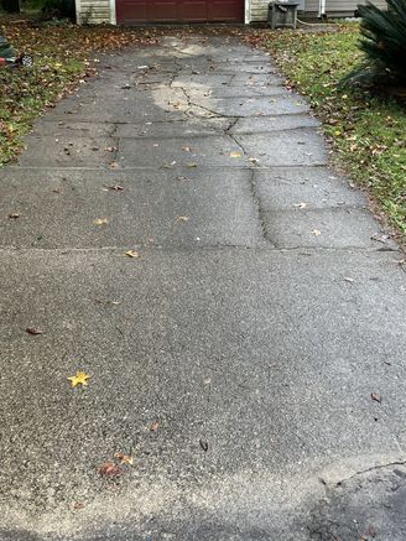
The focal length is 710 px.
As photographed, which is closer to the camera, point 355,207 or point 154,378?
point 154,378

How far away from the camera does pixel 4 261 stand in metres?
5.23

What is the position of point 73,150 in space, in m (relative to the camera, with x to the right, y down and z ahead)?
(-1.47, -1.36, 7.98)

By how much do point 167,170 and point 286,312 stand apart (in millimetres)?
3281

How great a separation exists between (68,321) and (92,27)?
1457 centimetres

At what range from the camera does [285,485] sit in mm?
3067

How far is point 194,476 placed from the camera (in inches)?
123

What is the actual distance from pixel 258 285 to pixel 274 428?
5.44 ft

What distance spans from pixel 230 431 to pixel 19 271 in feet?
7.67

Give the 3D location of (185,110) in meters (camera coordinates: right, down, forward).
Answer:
(-0.25, -2.24, 9.92)

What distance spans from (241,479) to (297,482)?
0.24 metres

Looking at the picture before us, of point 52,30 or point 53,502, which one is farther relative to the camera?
point 52,30

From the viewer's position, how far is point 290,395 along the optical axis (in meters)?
3.69

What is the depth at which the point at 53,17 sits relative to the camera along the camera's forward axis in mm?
18755

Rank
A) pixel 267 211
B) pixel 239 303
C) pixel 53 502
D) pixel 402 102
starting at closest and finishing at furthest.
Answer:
1. pixel 53 502
2. pixel 239 303
3. pixel 267 211
4. pixel 402 102

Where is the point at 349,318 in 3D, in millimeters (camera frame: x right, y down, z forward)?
(922, 304, 4514)

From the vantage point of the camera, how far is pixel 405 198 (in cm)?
658

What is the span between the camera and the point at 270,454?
3.26 m

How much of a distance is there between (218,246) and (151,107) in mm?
5073

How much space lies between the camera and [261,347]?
4.15 m

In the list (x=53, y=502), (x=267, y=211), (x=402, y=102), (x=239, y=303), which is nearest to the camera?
(x=53, y=502)

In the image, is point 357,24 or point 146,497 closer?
point 146,497

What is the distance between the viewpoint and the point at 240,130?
29.5 ft
